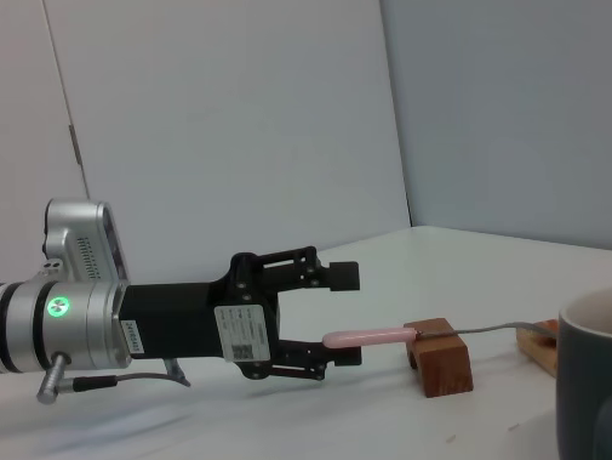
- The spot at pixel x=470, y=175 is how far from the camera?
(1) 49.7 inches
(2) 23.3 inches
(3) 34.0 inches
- 3
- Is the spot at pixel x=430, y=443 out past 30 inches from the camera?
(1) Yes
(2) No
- 2
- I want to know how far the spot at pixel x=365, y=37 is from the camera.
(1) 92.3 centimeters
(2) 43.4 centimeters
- 1
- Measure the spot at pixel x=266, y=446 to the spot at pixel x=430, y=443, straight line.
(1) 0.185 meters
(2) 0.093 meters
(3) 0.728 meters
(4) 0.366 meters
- 2
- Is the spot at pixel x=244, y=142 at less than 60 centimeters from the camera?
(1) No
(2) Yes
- 1
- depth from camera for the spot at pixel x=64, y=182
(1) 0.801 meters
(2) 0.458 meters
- 1
